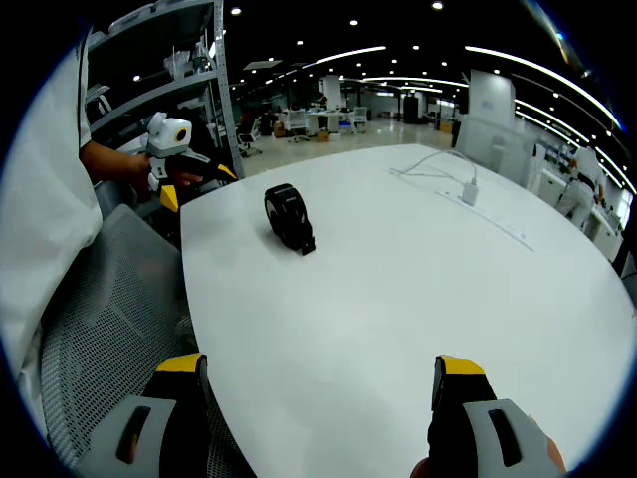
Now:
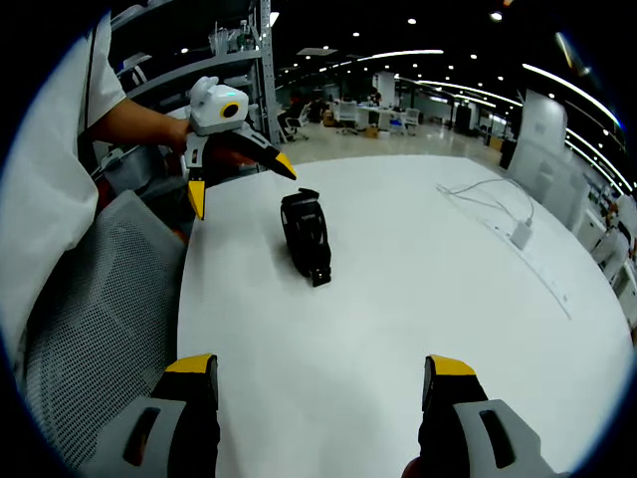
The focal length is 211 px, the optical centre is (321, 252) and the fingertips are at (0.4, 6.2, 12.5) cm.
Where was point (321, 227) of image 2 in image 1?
[302, 207]
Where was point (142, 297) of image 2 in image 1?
[148, 298]
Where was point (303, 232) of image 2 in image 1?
[288, 213]
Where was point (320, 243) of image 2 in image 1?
[302, 222]
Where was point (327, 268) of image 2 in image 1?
[311, 239]
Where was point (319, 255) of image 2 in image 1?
[303, 231]
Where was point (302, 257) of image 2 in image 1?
[288, 234]
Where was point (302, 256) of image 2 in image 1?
[288, 233]
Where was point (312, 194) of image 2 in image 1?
[287, 185]
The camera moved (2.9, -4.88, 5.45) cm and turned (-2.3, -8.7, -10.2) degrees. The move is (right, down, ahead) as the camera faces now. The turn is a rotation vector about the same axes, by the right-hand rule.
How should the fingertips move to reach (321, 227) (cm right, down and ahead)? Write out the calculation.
Same point in image 1: (302, 207)
Lens distortion: small
Without the rotation = (302, 207) rotated by (2.3, 8.7, 10.2) degrees = (343, 198)
Parallax in y = 198 - 227 = -29 px
Pixels from centre = 198 - 252 = -54 px
Depth = (focal length · move down - pixels from centre · move ahead) / parallax = (211 · (-4.88) - (-54) · 5.45) / (-29) = (-1029.68 - (-294.3)) / (-29) = -735.38 / (-29) = 25.4 cm
Right of the camera = (x - centre x) · depth / focal length = (321 - 321) · 25.4 / 211 = 0.0 cm
Down from the camera = (y - centre y) · depth / focal length = (227 - 252) · 25.4 / 211 = -3.0 cm
Offset = (right, down, depth) - fingertips = (0.0, -3.0, 25.4) - (0.4, 6.2, 12.5) = (-0.4, -9.2, 12.9) cm
Between the fingers? no
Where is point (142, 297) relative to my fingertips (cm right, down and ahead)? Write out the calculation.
Same point in image 1: (148, 298)
Lens distortion: too large to triangulate
Depth ≈ 20.8 cm
Right of the camera ≈ -24.5 cm
Down from the camera ≈ 6.2 cm
Offset = (right, down, depth) - fingertips = (-24.5, 6.2, 20.8) - (0.4, 6.2, 12.5) = (-24.9, 0.0, 8.3) cm
Between the fingers? no
